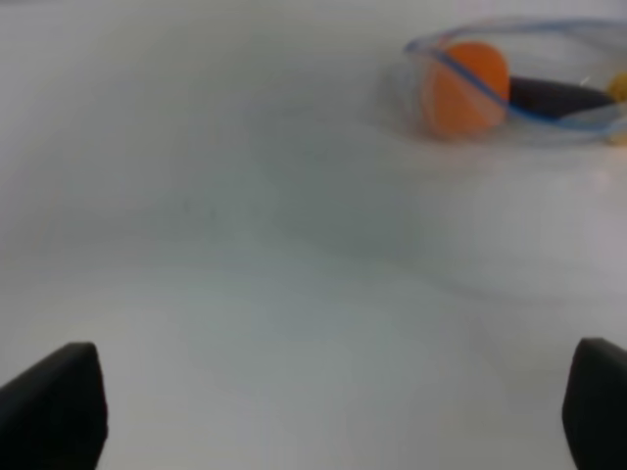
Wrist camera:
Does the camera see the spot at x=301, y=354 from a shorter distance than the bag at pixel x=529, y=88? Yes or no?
Yes.

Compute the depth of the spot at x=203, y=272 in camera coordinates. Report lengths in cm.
41.4 centimetres from the camera.

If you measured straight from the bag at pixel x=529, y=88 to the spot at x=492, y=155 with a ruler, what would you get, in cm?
7.1 centimetres or so.

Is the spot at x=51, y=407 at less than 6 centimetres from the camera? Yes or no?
No.

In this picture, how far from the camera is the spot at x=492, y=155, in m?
About 0.482 metres from the camera.

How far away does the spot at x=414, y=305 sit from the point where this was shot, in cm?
It's 41.5 centimetres away.

